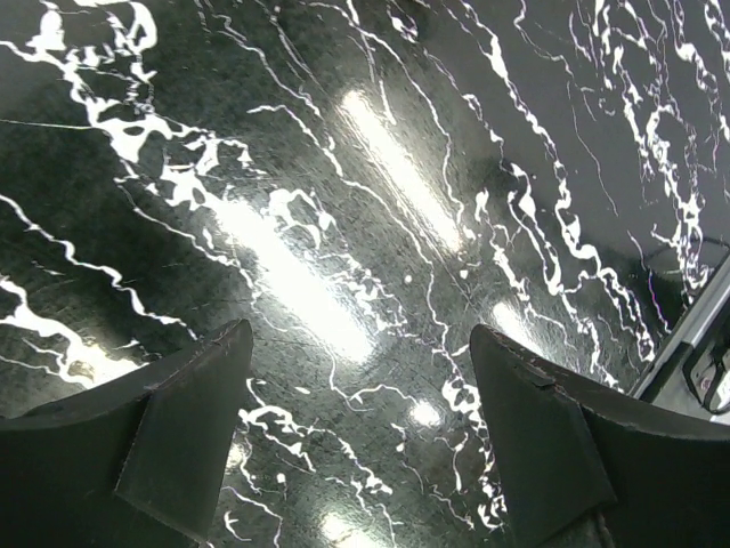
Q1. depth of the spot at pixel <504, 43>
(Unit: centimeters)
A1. 31.8 cm

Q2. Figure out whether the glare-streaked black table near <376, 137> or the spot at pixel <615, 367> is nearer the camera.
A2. The glare-streaked black table near <376, 137>

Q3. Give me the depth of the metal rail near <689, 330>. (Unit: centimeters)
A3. 49.8 cm

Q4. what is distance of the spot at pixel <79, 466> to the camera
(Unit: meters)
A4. 0.062 m

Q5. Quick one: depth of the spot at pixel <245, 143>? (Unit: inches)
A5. 9.7 in

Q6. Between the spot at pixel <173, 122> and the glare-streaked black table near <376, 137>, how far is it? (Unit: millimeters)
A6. 119 mm

